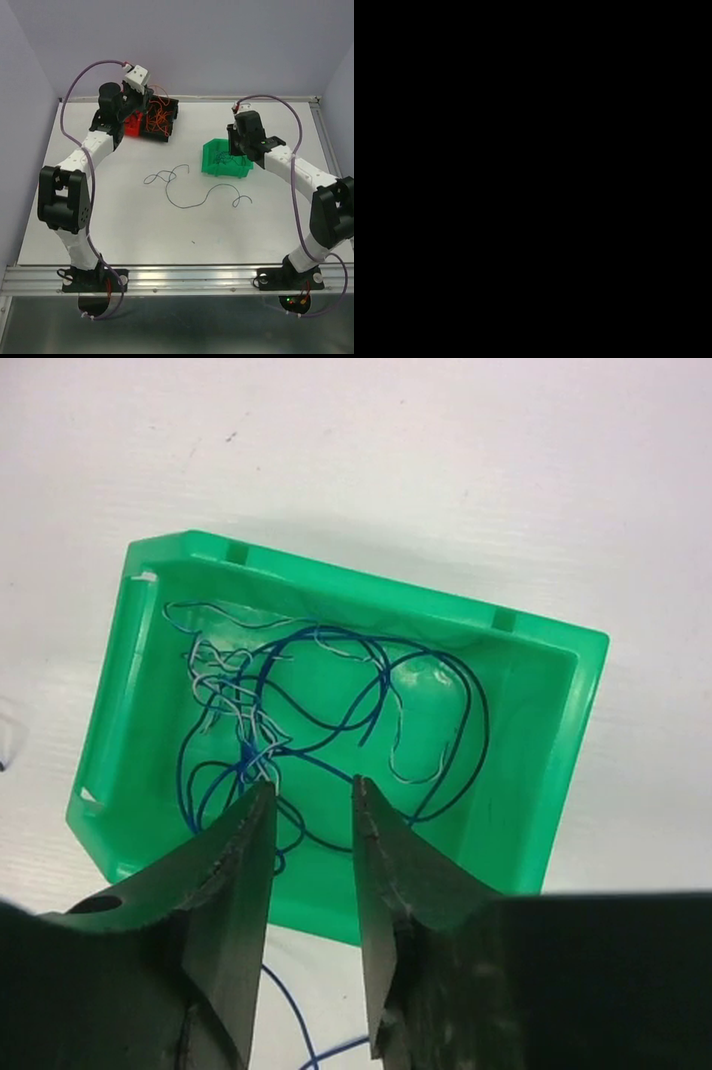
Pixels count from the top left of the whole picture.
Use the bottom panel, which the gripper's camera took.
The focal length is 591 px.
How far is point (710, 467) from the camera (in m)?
0.26
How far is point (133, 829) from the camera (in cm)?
22.8
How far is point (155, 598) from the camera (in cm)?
22.6
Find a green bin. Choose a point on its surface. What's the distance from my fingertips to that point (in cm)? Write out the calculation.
Where the fingertips would meet: at (313, 792), depth ≈ 14.9 cm
Green bin: at (554, 773), depth ≈ 19.3 cm
Ahead = object depth - fingertip depth = 19.3 - 14.9 = 4.4 cm
Right of the fingertips ≈ 7.8 cm
Down from the fingertips ≈ -0.1 cm
Total distance = sqrt(ahead^2 + right^2 + down^2) = sqrt(4.4^2 + 7.8^2 + (-0.1)^2) = 9.0 cm
